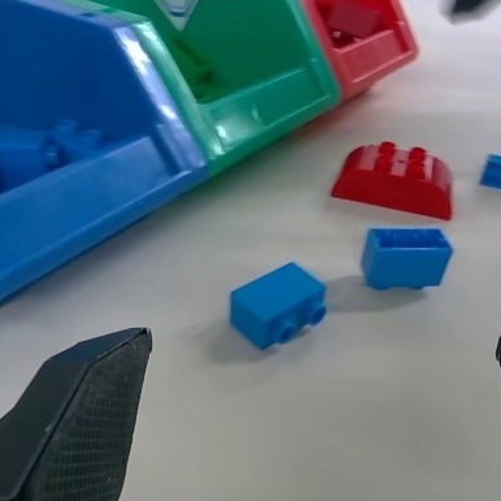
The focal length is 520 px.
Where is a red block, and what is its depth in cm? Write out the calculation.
Pixel: (395, 180)
Edge pixels: (343, 165), (452, 188)
Apparent size = √((452 - 343)² + (188 - 165)²) = 111 px
Actual size ≈ 5.5 cm
Depth = focal length × actual size / apparent size = 520 × 5.5 / 111 = 25.8 cm
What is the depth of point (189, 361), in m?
0.174
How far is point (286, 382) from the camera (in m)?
0.170
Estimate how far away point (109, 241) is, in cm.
22.0
